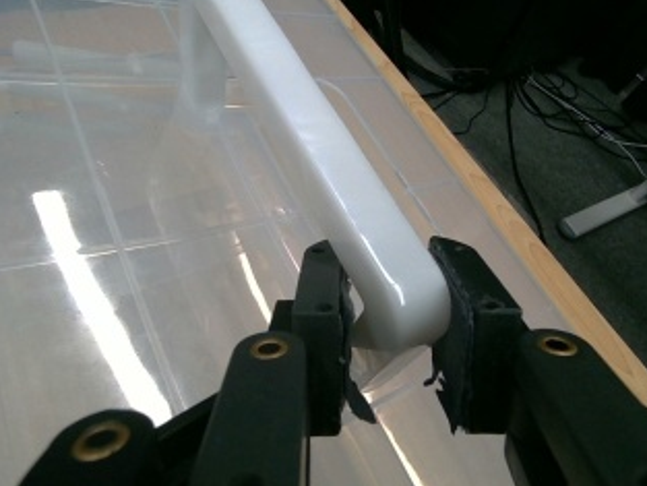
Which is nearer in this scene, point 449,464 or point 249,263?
point 449,464

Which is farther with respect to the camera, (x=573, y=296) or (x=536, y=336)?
(x=573, y=296)

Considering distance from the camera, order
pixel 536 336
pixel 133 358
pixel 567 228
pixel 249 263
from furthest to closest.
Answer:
pixel 567 228 > pixel 249 263 > pixel 133 358 > pixel 536 336

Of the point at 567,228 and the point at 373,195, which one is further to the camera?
the point at 567,228

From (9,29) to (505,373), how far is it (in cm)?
50.5

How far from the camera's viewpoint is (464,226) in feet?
1.32

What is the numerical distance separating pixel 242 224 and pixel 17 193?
0.16 m

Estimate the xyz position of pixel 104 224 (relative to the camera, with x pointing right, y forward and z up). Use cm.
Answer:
(-15.9, 33.7, 1.4)

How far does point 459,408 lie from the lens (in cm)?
7.8

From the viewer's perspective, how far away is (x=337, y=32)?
0.52 meters

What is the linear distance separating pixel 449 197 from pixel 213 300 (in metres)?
0.23

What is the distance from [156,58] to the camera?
0.43m

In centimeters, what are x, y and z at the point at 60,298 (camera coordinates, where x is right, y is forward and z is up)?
(-17.1, 30.4, -3.6)

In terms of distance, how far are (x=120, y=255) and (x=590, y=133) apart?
1780mm

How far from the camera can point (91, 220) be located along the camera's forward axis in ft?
1.10

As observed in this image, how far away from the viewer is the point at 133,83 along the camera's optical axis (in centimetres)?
41.2

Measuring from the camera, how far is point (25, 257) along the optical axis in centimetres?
31.4

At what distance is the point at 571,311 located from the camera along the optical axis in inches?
14.94

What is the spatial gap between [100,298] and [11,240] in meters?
0.07

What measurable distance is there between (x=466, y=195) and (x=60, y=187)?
341 mm

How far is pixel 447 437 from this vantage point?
11.98 inches

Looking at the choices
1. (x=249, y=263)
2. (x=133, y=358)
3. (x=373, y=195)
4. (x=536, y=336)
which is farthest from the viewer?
(x=249, y=263)

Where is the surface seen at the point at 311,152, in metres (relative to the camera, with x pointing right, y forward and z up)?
(-0.003, 0.099, 0.020)
